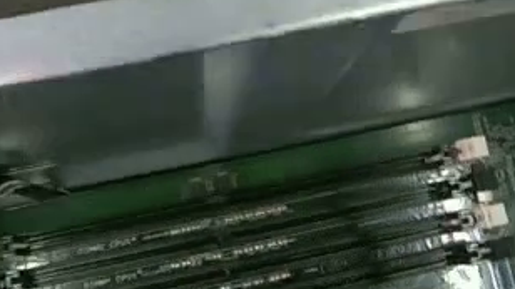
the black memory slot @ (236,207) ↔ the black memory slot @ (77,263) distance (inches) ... 2.1
